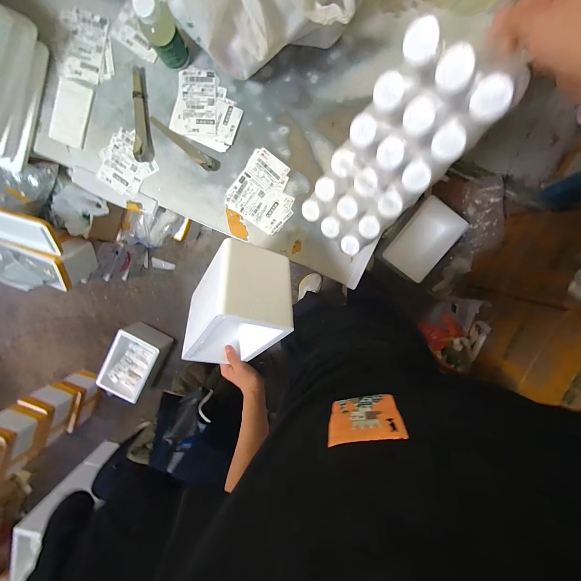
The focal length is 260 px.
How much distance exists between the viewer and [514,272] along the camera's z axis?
1.092 meters

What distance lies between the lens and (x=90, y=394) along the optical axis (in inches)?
57.38

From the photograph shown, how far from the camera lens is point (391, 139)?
0.363 metres

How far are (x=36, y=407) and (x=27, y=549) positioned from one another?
0.577m

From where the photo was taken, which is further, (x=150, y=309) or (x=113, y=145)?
(x=150, y=309)

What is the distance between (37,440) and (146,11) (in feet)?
5.340

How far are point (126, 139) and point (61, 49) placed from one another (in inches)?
8.53

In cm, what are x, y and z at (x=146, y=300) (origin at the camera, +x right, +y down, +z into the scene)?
(-81.7, 5.8, 147.8)

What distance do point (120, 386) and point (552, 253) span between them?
2.016 metres

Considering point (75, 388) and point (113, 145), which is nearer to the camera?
point (113, 145)

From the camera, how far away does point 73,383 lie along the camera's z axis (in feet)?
4.487

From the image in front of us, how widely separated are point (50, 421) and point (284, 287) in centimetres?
146.1

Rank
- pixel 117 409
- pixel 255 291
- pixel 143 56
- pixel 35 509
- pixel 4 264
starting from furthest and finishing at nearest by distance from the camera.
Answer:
pixel 117 409
pixel 35 509
pixel 4 264
pixel 143 56
pixel 255 291

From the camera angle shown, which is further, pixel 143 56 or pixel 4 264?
pixel 4 264

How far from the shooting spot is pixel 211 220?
0.635 metres

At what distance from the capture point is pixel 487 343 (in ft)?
3.678

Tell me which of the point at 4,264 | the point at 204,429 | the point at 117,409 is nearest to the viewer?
the point at 204,429

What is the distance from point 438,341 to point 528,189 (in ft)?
2.915

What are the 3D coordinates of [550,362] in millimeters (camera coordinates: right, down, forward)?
(823, 227, 827)

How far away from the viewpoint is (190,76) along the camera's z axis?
57.0cm

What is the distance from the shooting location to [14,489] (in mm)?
1491

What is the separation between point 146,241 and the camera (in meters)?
1.153

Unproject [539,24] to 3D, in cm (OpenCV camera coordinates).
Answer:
(23.4, -24.9, 24.5)
